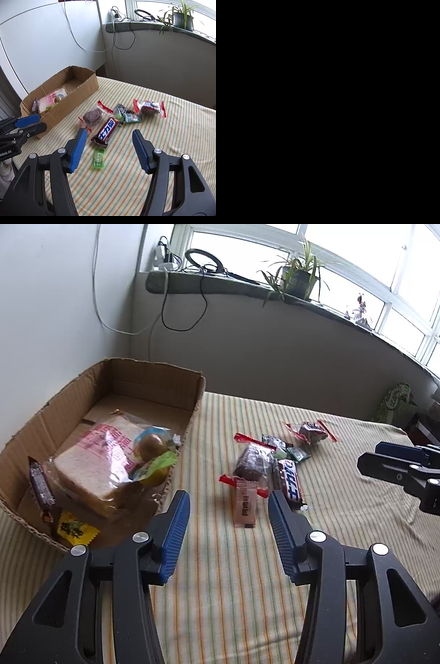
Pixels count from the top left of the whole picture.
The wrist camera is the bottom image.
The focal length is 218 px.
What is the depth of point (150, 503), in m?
0.19
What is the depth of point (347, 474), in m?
0.30
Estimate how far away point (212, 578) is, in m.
0.16
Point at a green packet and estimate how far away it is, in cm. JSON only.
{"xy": [396, 403], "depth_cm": 76.9}
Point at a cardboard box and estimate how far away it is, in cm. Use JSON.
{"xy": [149, 378], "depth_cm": 29.9}
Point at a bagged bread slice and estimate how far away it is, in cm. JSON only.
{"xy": [95, 459], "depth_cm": 17.6}
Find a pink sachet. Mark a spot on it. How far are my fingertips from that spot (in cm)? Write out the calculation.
Where the fingertips would meet: at (228, 496), depth ≈ 13.1 cm
Pink sachet: at (245, 509), depth ≈ 21.1 cm
Forward = object depth − fingertip depth = 21.1 − 13.1 = 8.0 cm
Right of the fingertips ≈ 1.6 cm
Down from the fingertips ≈ 3.5 cm
Distance = √(forward² + right² + down²) = √(8.0² + 1.6² + 3.5²) = 8.9 cm
